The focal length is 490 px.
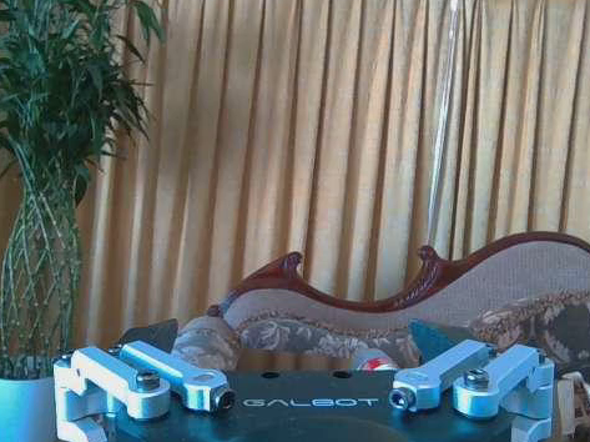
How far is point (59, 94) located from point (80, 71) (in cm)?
11.9

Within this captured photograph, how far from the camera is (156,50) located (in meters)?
2.59

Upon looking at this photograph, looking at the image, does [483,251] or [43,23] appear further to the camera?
[483,251]

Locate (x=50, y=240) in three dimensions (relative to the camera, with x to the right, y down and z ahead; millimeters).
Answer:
(-974, 77, 1905)

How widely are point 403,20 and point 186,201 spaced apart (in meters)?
1.51

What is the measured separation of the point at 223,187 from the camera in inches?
103.43

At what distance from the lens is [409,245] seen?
8.579 ft

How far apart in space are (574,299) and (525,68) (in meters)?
1.39

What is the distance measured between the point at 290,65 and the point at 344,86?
12.37 inches

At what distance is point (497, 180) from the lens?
2.69 metres

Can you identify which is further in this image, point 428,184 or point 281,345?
point 428,184

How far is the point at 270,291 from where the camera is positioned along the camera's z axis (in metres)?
2.06

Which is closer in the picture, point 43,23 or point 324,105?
point 43,23

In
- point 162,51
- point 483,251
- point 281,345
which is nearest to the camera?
point 281,345

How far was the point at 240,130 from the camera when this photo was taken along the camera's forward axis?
2.62 m

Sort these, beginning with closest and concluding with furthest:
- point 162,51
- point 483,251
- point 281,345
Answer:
point 281,345 < point 483,251 < point 162,51

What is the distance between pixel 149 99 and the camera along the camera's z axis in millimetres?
2576

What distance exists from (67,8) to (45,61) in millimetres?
387

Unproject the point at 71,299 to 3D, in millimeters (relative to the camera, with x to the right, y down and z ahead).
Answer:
(-924, 323, 1984)

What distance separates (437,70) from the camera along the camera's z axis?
2618mm

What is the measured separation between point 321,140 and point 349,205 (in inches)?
14.87

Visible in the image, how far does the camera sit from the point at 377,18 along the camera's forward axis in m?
2.62

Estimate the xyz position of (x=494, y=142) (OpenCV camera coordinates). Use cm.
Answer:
(106.2, -41.7, 266.6)
